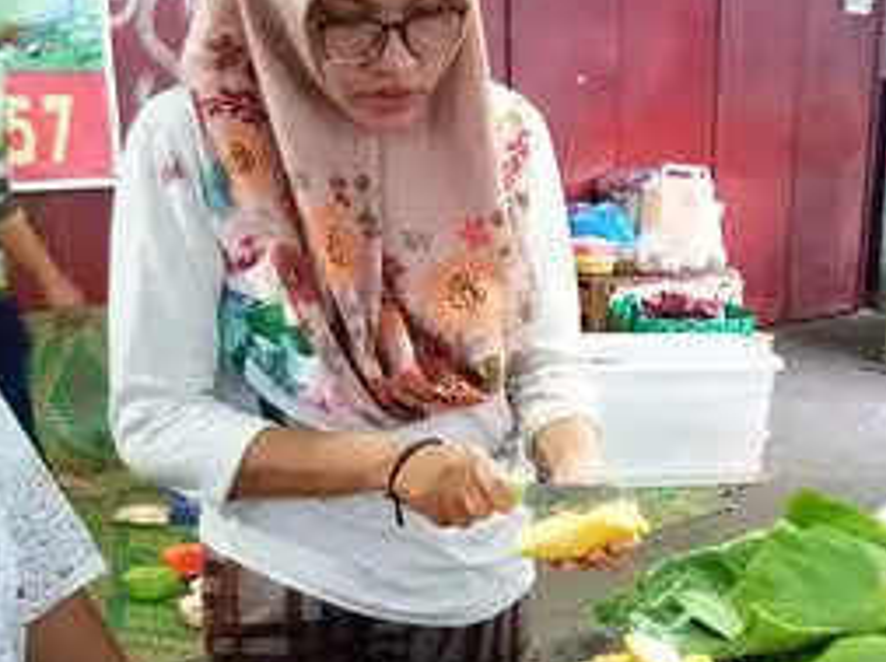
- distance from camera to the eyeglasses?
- approx. 1.91m
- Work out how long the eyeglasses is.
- approx. 0.13m
